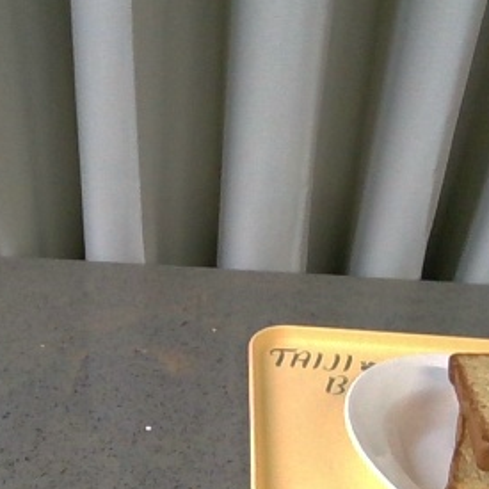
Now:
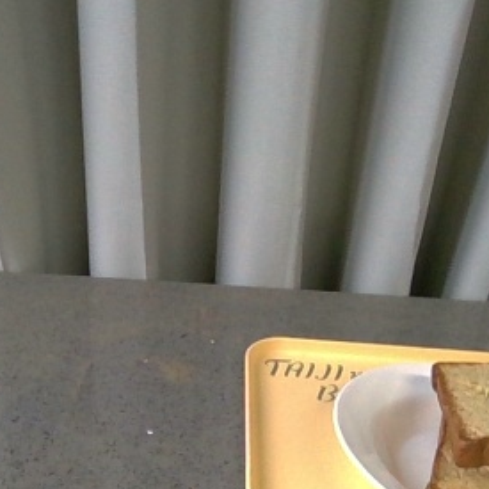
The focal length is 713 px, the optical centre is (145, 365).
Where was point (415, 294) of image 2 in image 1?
[426, 277]
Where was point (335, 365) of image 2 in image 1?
[344, 355]
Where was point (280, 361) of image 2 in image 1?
[285, 351]
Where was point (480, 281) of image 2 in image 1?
out of view
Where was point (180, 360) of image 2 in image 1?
[180, 349]
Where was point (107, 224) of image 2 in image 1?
[103, 206]
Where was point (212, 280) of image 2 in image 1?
[213, 262]
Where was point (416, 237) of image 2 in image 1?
[429, 218]
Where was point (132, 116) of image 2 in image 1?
[128, 90]
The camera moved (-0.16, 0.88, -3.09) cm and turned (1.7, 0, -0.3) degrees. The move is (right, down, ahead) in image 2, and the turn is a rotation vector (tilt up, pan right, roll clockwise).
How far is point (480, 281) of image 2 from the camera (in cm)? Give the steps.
In image 1: out of view, so can't triangulate
Depth ≈ 69.0 cm
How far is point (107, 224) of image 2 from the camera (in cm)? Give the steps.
In image 1: (103, 206)
Lens distortion: small
Without the rotation = (103, 206) rotated by (-1.7, 0, 0.3) degrees = (104, 228)
Disparity in y = 228 - 224 = 4 px, too small to triangulate
Depth ≈ 69.3 cm
